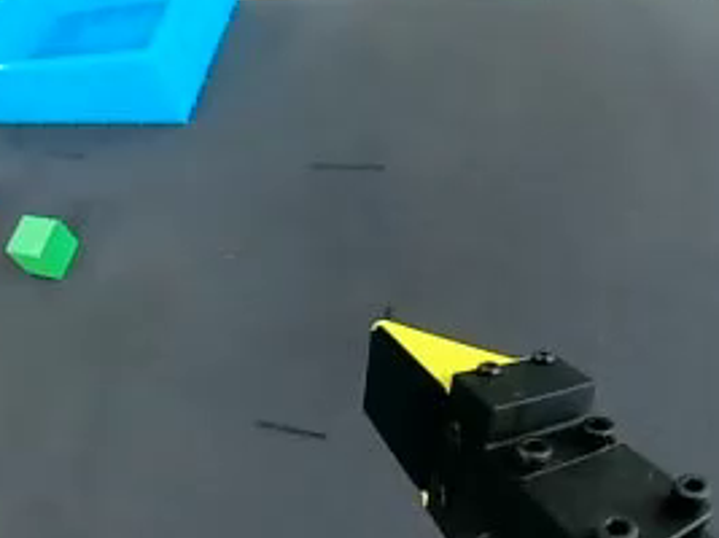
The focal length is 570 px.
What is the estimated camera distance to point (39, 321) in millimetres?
318

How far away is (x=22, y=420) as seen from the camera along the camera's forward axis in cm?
28.6

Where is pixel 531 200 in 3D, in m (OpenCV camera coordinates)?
(0.099, -0.034, 0.315)

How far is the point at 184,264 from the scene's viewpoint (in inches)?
12.87

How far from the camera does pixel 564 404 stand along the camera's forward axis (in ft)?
0.28

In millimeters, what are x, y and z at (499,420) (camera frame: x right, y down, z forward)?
(21, 23, 80)

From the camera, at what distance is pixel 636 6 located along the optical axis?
37.2 centimetres

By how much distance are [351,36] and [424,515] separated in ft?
1.08

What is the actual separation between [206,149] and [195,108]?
0.04m

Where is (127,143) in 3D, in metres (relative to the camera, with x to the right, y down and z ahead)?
(-0.168, -0.090, 0.383)

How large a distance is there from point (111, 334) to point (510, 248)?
22.8 cm

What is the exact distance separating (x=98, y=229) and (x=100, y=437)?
0.14m

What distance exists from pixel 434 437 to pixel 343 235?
235 millimetres

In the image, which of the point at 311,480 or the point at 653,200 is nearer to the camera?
the point at 311,480

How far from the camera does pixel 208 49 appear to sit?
400mm

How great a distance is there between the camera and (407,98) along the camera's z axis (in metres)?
0.37

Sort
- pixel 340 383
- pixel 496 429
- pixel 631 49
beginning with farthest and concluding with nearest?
pixel 631 49, pixel 340 383, pixel 496 429

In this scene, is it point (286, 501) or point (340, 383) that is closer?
point (286, 501)

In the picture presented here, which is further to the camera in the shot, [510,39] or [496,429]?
[510,39]

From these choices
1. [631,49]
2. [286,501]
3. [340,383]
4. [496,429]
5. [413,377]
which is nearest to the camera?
[496,429]

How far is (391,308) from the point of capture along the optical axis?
0.30m

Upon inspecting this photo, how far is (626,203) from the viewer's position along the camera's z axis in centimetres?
30.3

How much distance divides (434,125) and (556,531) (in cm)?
31.4
